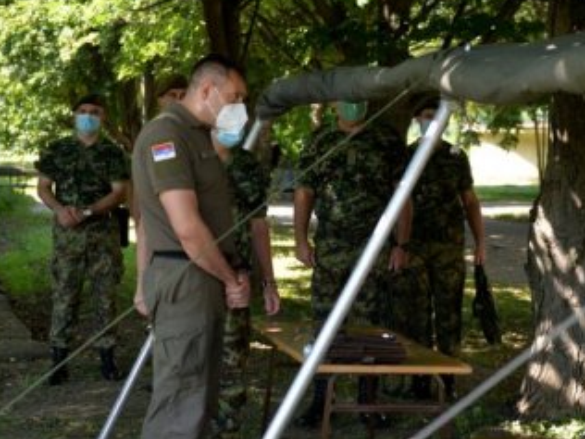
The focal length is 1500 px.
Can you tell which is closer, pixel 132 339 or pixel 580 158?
pixel 580 158

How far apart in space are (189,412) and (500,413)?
149 inches

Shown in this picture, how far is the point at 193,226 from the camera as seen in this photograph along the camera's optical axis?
19.6 ft

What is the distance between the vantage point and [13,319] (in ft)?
47.7

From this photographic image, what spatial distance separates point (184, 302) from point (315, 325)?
60.6 inches

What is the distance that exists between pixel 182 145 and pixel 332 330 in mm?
1515

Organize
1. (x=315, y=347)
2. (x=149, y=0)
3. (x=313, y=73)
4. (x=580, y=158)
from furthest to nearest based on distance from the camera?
(x=149, y=0) → (x=580, y=158) → (x=313, y=73) → (x=315, y=347)

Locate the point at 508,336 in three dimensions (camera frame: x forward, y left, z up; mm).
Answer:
(13835, -1997, -1082)

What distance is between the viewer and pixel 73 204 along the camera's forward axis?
1127cm

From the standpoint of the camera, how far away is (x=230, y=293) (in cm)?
622

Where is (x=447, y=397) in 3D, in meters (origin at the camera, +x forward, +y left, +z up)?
(6.33, -0.65, -0.75)

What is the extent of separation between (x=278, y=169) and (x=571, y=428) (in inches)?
470

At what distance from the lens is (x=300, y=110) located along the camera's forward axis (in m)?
21.8

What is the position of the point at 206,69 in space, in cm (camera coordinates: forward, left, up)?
(636, 36, 63)

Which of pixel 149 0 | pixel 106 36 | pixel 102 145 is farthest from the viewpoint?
pixel 106 36

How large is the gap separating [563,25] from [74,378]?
14.9 feet

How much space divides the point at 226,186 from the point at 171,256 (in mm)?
431

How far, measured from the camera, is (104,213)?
1137 centimetres

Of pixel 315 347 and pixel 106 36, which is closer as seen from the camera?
pixel 315 347

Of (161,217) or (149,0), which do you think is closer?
(161,217)

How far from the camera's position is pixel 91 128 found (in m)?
11.2

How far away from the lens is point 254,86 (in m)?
19.7

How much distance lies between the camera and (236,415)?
738cm
